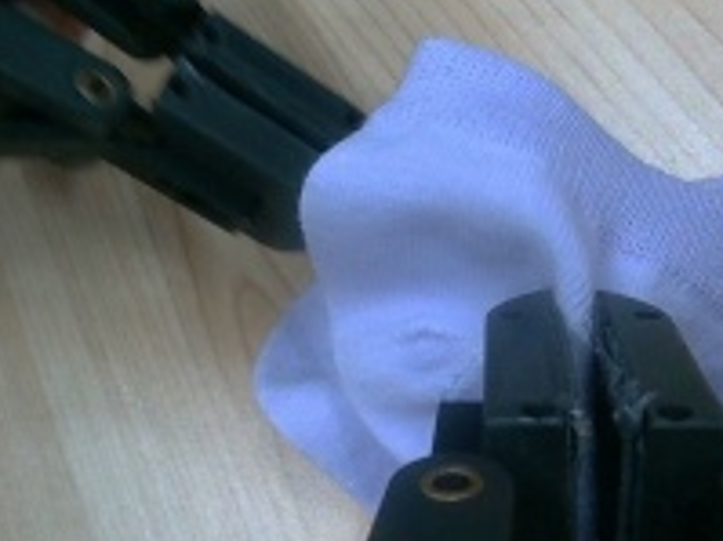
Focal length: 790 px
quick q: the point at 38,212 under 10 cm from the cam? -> nope
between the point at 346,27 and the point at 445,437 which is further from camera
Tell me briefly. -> The point at 346,27.
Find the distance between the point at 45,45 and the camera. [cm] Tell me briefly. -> Roughly 12.2 cm from the viewpoint.
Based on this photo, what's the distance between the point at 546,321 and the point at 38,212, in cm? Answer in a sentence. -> That's roughly 14.8 cm.
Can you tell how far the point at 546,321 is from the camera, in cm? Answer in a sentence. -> The depth is 8.7 cm.
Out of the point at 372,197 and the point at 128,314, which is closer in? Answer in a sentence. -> It looks like the point at 372,197 is nearer.
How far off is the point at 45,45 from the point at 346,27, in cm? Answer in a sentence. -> They're about 9.3 cm apart.
